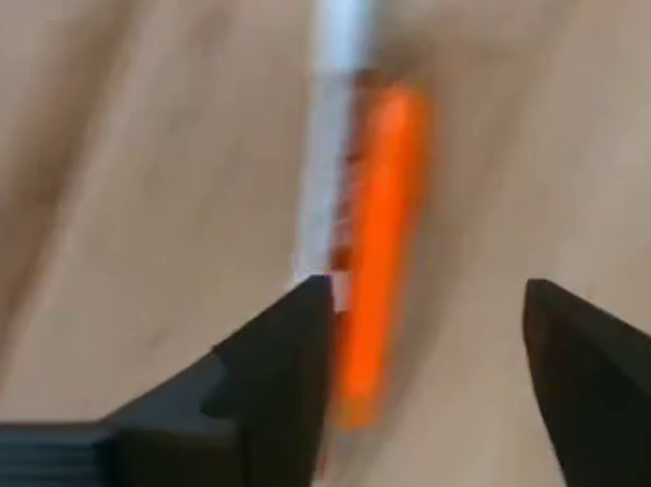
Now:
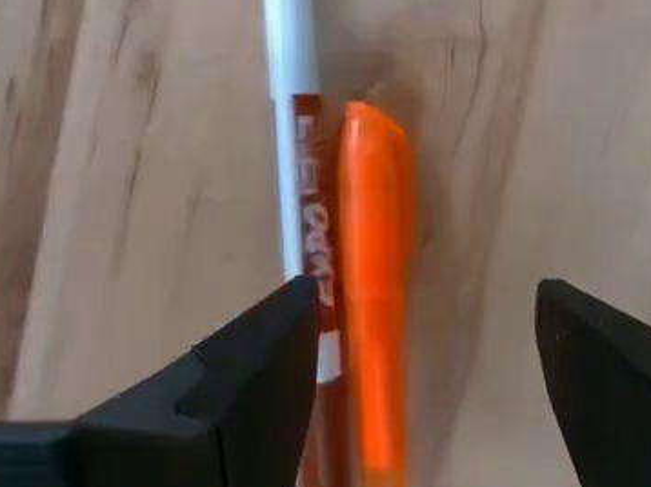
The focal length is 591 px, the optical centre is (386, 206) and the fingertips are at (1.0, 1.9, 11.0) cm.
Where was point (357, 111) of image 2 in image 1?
[399, 92]
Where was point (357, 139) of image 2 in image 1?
[392, 115]
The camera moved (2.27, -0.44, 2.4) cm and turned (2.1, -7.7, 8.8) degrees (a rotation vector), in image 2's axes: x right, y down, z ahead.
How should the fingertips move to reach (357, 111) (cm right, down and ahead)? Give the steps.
Match in image 1: (399, 92)
Lens distortion: small
With the camera's turn undone = (399, 92) rotated by (-2.1, 7.7, -8.8) degrees = (462, 106)
Shift in x = 462 − 357 = 105 px
Pixels from centre = 462 − 386 = 76 px
Depth = (focal length × move right − pixels from centre × move ahead) / shift = (591 × 2.27 − 76 × 2.4) / 105 = (1341.57 − 182.4) / 105 = 1159.17 / 105 = 11.0 cm
Right of the camera = (x − centre x) × depth / focal length = (357 − 386) × 11.0 / 591 = -0.5 cm
Down from the camera = (y − centre y) × depth / focal length = (111 − 206) × 11.0 / 591 = -1.8 cm
Offset = (right, down, depth) − fingertips = (-0.5, -1.8, 11.0) − (1.0, 1.9, 11.0) = (-1.5, -3.7, 0.0) cm
Between the fingers? no
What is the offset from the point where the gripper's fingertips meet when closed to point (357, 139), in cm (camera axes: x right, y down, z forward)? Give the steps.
Match in image 1: (392, 115)
Lens distortion: small
With the camera's turn undone = (392, 115) rotated by (-2.1, 7.7, -8.8) degrees = (459, 130)
Shift in x = 459 − 357 = 102 px
Pixels from centre = 459 − 386 = 73 px
Depth = (focal length × move right − pixels from centre × move ahead) / shift = (591 × 2.27 − 73 × 2.4) / 102 = (1341.57 − 175.2) / 102 = 1166.37 / 102 = 11.4 cm
Right of the camera = (x − centre x) × depth / focal length = (357 − 386) × 11.4 / 591 = -0.6 cm
Down from the camera = (y − centre y) × depth / focal length = (139 − 206) × 11.4 / 591 = -1.3 cm
Offset = (right, down, depth) − fingertips = (-0.6, -1.3, 11.4) − (1.0, 1.9, 11.0) = (-1.6, -3.2, 0.4) cm
Between the fingers? no
